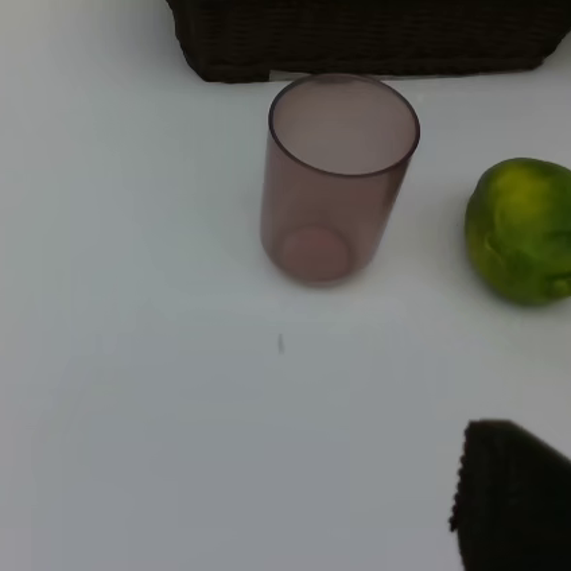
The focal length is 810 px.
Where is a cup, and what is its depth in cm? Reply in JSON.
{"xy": [334, 177], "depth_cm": 35.5}
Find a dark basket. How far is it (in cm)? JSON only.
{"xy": [365, 20], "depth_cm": 48.5}
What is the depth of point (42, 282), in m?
0.438
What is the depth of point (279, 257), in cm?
43.0
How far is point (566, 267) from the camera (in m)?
0.394
